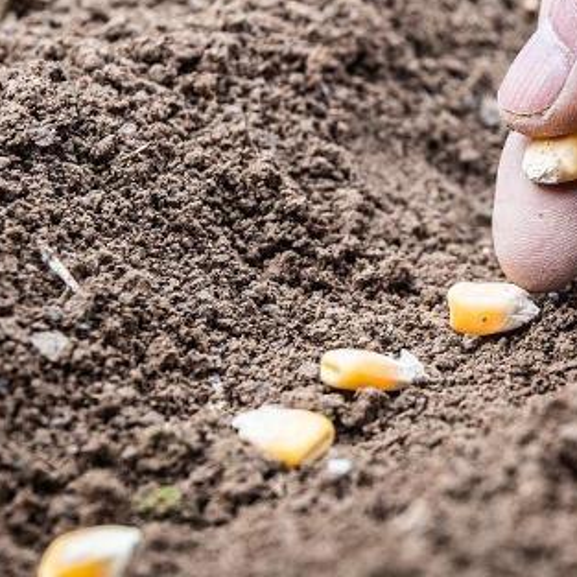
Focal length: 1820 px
Seen from the camera, the yellow corn kernel at column 286, row 434 lies at a depth of 19.9 cm.
By my estimate, the corn kernel on soil at column 369, row 369 is 20.9 cm from the camera.
The camera is separated from the point at column 205, row 146 by 23.1 cm.
Measured point to point, the point at column 194, row 249 and the yellow corn kernel at column 286, row 434 are 3.4 cm apart.
In camera coordinates, the point at column 299, row 203 has a depth of 23.2 cm.
The estimated distance from the corn kernel on soil at column 369, row 369 to the point at column 299, row 187 is 3.6 cm.
